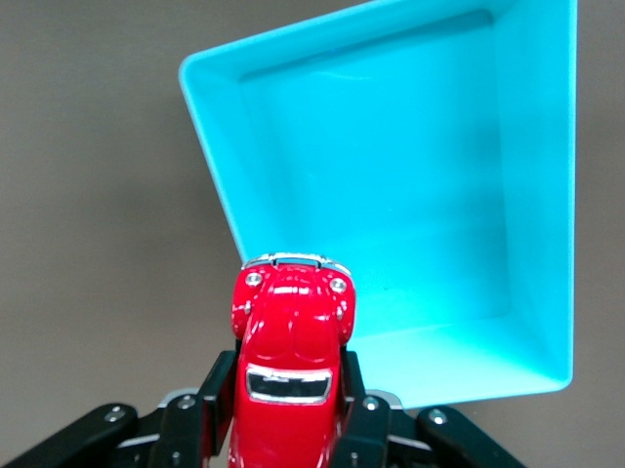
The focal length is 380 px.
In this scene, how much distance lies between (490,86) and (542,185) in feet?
0.315

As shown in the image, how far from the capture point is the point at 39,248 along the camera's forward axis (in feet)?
1.265

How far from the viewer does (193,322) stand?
0.406 meters

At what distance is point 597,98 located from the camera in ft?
1.010

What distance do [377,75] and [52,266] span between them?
1.233ft

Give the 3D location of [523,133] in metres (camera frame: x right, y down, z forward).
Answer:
(0.167, -0.082, 0.300)

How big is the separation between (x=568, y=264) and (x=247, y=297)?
9.81 inches

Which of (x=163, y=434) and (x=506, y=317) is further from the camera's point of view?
(x=506, y=317)

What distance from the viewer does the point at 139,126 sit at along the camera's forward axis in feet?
1.099

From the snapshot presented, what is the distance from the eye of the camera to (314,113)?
0.330 metres

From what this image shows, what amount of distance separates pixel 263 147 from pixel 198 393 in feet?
0.845

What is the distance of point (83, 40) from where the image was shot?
31.2 cm

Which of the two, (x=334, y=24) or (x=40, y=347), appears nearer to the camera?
(x=334, y=24)

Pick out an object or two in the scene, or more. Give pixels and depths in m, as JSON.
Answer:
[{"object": "red beetle toy", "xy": [290, 376], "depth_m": 0.126}]

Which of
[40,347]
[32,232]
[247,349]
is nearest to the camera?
[247,349]

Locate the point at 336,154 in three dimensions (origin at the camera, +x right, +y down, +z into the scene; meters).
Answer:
(0.019, -0.073, 0.342)

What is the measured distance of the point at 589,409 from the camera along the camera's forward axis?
0.419 m

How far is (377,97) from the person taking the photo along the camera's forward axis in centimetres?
32.2
